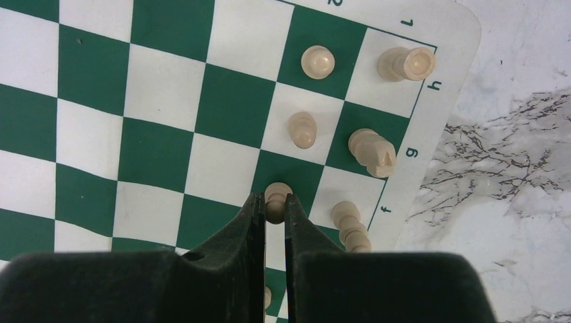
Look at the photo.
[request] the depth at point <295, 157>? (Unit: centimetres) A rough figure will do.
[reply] The depth is 16 cm.
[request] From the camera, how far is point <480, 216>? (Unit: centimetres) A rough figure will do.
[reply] Approximately 18 cm.
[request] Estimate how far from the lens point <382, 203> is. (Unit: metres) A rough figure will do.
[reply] The camera is 0.17 m from point <382, 203>.
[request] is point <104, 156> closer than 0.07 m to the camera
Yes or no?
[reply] No
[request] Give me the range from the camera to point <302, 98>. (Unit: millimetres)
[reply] It's about 153 mm away.
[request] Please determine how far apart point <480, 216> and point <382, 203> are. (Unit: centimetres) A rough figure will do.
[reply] approx 6 cm
